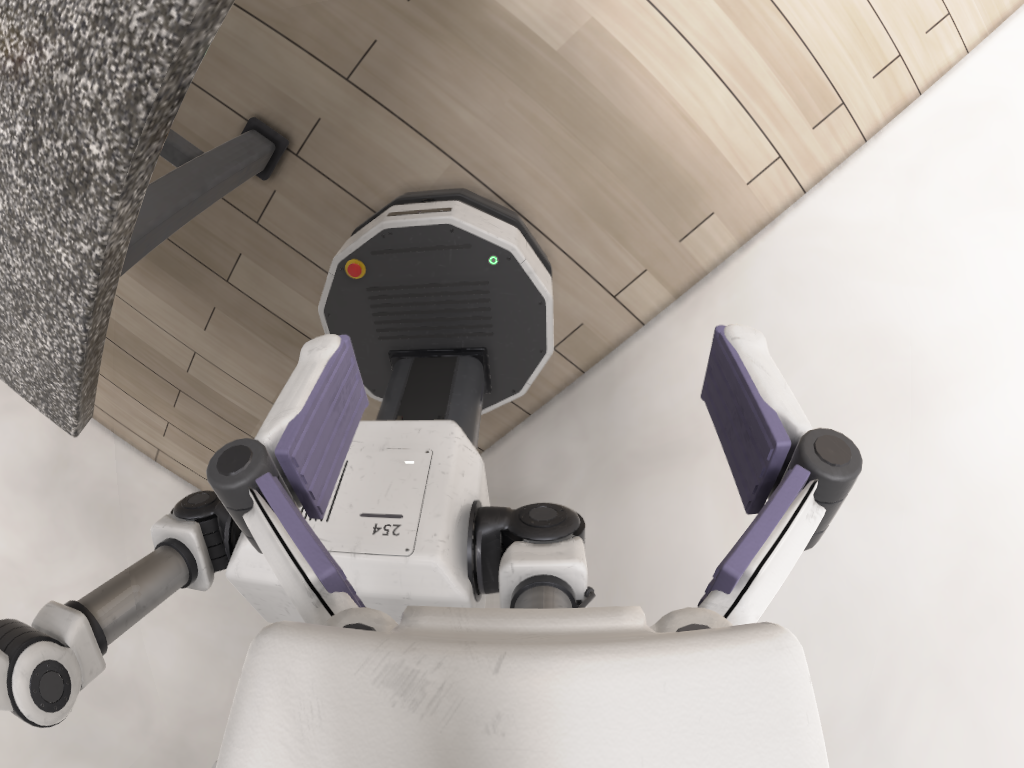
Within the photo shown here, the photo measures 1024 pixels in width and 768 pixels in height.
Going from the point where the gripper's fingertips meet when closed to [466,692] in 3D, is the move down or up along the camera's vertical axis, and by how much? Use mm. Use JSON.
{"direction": "down", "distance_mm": 39}

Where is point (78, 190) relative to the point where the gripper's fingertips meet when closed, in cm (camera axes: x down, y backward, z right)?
(-18.4, -20.8, -43.1)

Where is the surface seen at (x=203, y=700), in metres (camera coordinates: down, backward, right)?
(1.269, -1.496, -1.237)

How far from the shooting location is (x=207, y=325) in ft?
4.814

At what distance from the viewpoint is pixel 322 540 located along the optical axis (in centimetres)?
56.4

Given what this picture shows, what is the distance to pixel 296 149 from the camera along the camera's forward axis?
1117 mm

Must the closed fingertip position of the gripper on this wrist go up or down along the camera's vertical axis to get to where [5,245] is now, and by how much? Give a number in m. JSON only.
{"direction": "up", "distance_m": 0.159}

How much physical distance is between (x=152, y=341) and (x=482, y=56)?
146.4 cm

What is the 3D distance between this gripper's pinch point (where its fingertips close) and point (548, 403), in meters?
1.480

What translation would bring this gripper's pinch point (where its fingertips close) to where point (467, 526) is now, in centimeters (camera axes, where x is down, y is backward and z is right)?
(18.1, -47.0, -6.0)

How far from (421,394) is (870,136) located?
4.365 feet

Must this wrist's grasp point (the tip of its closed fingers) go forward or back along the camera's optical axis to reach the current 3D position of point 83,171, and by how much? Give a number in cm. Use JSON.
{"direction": "forward", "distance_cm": 19.7}

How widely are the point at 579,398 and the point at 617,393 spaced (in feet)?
0.532

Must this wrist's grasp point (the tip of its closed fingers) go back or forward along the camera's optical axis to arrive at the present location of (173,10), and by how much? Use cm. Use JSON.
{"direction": "forward", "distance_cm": 11.9}

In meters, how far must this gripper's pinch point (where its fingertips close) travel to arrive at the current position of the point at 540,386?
1.446

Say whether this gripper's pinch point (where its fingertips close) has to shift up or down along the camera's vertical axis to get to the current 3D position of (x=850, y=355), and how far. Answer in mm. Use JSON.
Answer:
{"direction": "up", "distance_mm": 47}

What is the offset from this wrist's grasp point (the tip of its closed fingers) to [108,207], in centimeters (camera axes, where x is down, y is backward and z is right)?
(-16.4, -22.3, -39.3)

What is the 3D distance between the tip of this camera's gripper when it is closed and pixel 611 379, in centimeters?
129.8

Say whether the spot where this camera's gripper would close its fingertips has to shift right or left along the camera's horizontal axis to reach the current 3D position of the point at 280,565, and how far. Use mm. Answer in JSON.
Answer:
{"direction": "left", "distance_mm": 48}

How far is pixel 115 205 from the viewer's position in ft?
1.185
